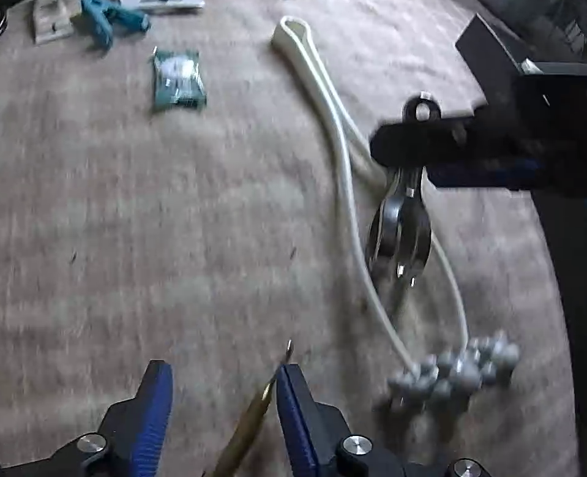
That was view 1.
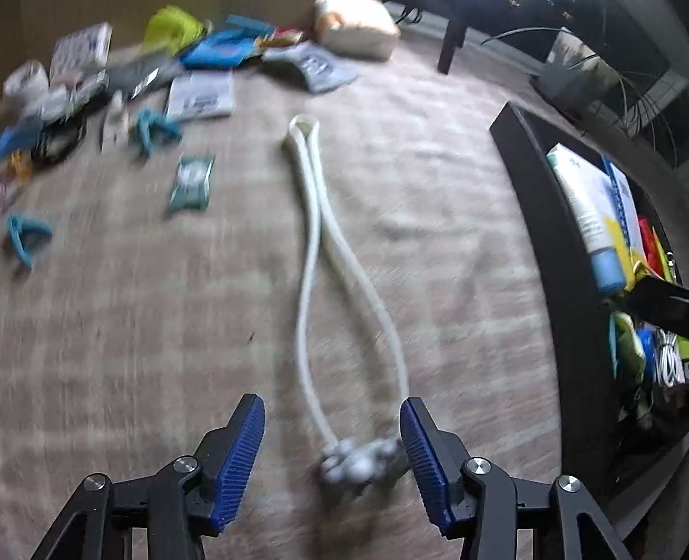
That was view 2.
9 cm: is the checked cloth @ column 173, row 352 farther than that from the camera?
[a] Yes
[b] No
[a] Yes
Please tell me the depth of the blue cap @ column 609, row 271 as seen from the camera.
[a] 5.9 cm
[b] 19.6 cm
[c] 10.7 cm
[b] 19.6 cm
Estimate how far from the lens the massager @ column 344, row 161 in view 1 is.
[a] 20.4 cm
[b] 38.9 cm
[a] 20.4 cm
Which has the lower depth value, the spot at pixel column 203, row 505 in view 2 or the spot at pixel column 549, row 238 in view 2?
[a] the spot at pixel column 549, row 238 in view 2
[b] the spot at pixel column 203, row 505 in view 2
[b] the spot at pixel column 203, row 505 in view 2
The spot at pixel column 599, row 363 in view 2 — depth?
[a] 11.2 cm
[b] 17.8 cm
[b] 17.8 cm
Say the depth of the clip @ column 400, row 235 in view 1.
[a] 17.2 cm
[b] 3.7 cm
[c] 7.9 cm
[a] 17.2 cm
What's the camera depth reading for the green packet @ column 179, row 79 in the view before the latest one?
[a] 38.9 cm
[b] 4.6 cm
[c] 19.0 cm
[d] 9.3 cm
[c] 19.0 cm
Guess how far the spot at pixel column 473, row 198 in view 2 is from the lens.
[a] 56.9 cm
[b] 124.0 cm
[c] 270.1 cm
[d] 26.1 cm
[d] 26.1 cm
